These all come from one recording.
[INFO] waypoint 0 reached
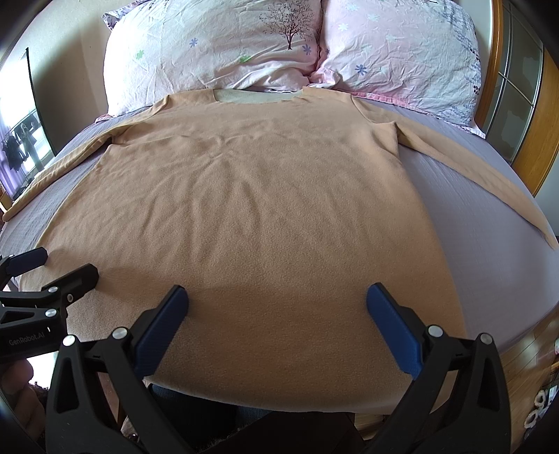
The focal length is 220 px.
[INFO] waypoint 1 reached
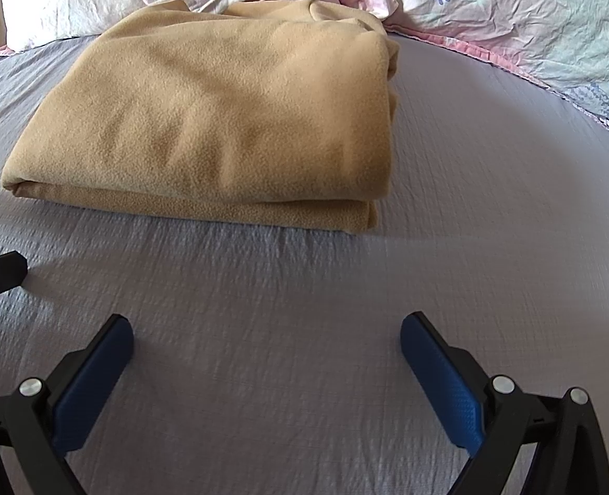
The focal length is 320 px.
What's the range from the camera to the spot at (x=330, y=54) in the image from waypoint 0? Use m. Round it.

~0.34 m

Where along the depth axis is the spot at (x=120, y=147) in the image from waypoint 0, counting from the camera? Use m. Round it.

~0.24 m

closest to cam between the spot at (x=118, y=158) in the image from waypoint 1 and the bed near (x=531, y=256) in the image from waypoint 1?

the spot at (x=118, y=158) in the image from waypoint 1

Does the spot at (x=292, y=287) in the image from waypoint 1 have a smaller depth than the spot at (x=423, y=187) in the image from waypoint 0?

yes

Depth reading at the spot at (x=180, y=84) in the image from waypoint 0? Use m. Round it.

~0.34 m

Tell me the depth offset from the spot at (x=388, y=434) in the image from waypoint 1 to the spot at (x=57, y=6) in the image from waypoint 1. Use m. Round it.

~0.12 m

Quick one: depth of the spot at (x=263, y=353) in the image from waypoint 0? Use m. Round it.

~0.10 m

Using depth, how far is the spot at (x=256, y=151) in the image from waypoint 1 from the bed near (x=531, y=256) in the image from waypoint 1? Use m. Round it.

~0.15 m

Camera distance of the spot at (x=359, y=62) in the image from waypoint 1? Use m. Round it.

~0.11 m

